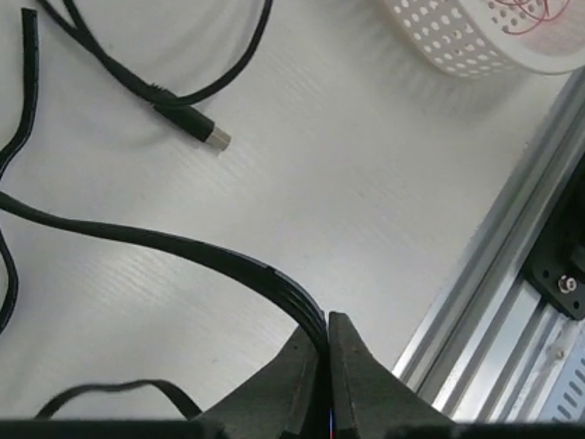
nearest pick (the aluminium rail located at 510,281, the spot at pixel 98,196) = the spot at pixel 98,196
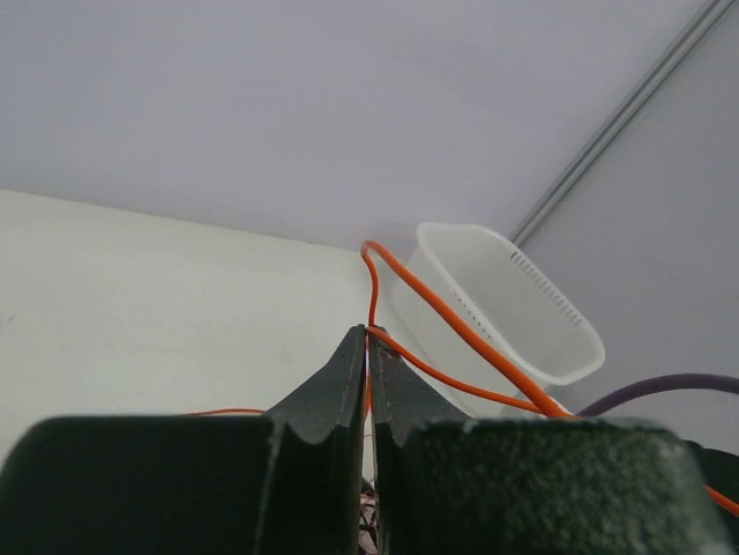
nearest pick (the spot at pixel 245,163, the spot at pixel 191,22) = the spot at pixel 191,22
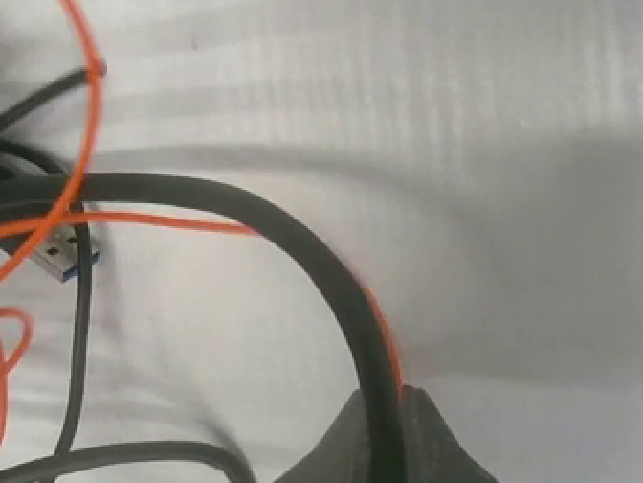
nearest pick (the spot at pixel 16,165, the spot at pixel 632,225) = the spot at pixel 632,225
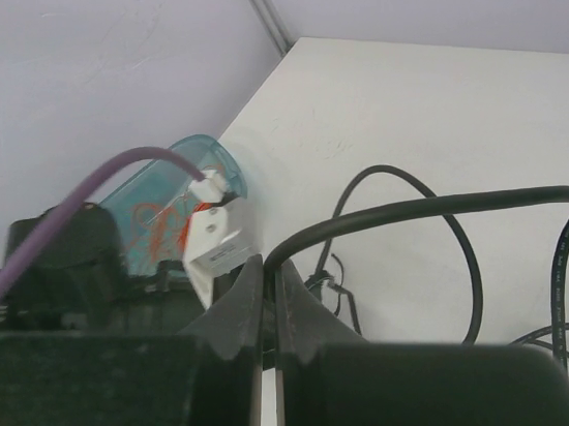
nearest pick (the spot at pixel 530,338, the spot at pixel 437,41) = the spot at pixel 530,338
